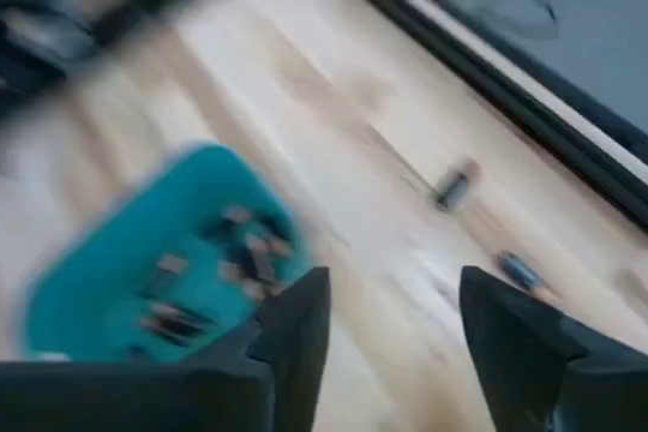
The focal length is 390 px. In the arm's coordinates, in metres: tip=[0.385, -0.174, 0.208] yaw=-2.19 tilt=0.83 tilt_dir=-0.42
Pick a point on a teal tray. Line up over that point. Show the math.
Teal tray: at (85, 306)
Going straight down, the gripper lands at: (431, 365)
Error right in the image ≈ -0.280 m
Error up in the image ≈ 0.047 m
Image right, in the arm's axes = (cos(yaw), sin(yaw)) = (cos(-2.19), sin(-2.19)) = (-0.580, -0.814)
Image up, in the arm's axes = (-sin(yaw), cos(yaw)) = (0.814, -0.580)
Move = error right × image right + error up × image up = -0.280 × (-0.580, -0.814) + 0.047 × (0.814, -0.580) = (0.201, 0.201) m
Goal = tip + move = (0.385, -0.174) + (0.201, 0.201) = (0.586, 0.027) m
Length of the move = √(0.201² + 0.201²) = 0.284 m
Lined up to begin with (within 0.02 m)? 0.284 ≥ 0.02, so no
